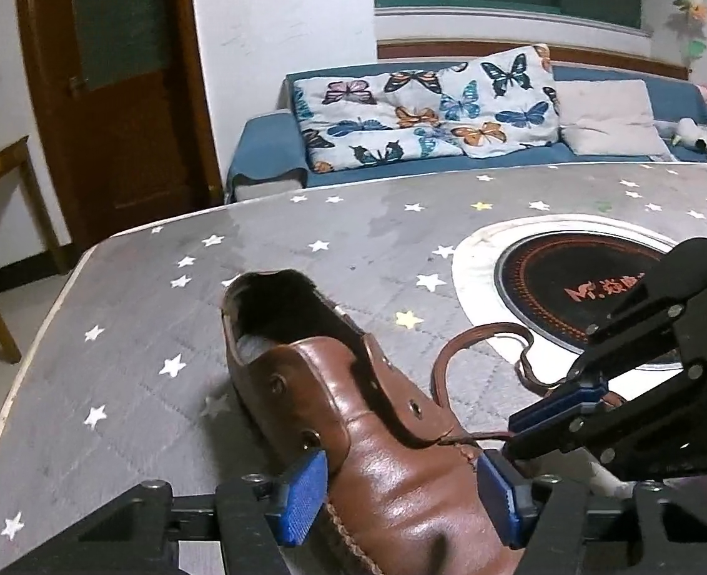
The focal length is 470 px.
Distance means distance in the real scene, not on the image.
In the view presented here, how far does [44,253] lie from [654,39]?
13.092 feet

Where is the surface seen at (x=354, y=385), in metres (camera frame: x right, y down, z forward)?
(0.000, 0.044, 0.209)

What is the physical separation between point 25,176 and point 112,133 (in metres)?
0.51

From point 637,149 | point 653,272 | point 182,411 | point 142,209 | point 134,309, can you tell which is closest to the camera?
point 653,272

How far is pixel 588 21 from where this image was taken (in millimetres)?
2375

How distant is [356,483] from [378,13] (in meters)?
2.63

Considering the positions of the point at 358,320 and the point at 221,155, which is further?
the point at 221,155

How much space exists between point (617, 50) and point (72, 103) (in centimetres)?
321.7

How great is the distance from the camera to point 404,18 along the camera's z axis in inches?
89.66

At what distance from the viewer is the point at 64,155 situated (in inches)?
75.62

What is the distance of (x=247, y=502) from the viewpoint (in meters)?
0.09

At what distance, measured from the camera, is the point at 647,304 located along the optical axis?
0.20 metres

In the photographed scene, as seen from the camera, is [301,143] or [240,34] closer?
[301,143]

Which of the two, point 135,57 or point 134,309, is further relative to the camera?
point 135,57

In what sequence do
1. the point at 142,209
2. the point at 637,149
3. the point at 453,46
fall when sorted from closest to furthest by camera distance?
the point at 637,149 → the point at 453,46 → the point at 142,209

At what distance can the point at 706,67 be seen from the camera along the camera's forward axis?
2007 millimetres

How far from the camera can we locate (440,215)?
1.791 feet

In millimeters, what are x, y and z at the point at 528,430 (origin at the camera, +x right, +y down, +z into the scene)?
(90, 73, 219)

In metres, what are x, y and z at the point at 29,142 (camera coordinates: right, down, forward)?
(-1.609, -0.764, 1.806)

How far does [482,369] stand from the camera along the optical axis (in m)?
0.32

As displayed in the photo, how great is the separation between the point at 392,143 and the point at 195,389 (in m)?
1.57

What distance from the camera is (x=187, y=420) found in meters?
0.31

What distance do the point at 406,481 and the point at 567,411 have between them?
0.09 m
